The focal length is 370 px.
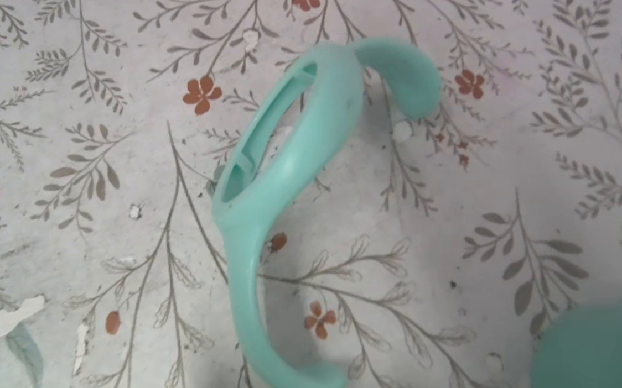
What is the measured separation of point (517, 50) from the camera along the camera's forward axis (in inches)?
8.25

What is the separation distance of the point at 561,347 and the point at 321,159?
0.351ft

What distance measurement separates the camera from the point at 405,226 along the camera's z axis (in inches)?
6.42

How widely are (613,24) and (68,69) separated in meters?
0.270

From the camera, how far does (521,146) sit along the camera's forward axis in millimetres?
187

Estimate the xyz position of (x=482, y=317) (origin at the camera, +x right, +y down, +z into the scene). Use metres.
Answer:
(0.063, 0.045, 0.153)

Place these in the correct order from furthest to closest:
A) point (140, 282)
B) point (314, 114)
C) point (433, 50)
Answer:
point (433, 50)
point (140, 282)
point (314, 114)

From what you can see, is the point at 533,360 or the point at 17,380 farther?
the point at 533,360

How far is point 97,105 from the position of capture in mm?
162

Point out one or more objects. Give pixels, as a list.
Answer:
- mint double handle ring (259, 204)

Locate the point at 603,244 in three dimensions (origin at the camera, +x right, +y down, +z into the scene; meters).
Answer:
(0.114, 0.020, 0.174)

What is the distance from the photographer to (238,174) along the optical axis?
0.153 m

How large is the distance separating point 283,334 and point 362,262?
42 millimetres

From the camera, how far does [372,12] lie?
207 mm

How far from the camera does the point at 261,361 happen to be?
0.370 ft

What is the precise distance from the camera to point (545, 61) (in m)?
0.209

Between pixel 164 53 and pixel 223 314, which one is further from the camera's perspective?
pixel 164 53

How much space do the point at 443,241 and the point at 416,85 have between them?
0.205 ft
